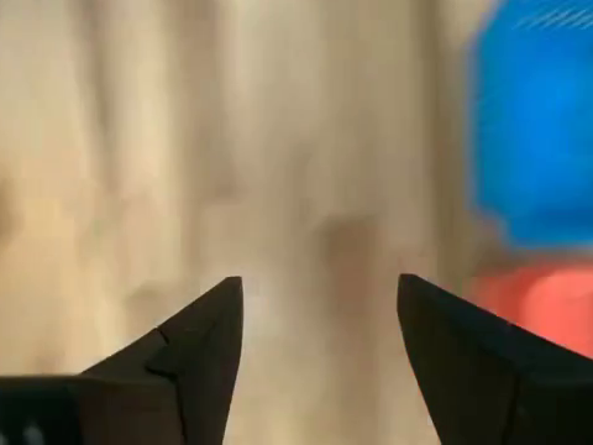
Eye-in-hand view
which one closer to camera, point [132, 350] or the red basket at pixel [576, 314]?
point [132, 350]
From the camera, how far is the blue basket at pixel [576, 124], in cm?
25 centimeters
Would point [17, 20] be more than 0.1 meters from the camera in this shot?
yes
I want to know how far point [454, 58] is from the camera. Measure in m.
0.24 meters
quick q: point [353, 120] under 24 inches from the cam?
yes
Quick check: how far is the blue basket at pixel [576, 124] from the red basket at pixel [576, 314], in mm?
121 millimeters
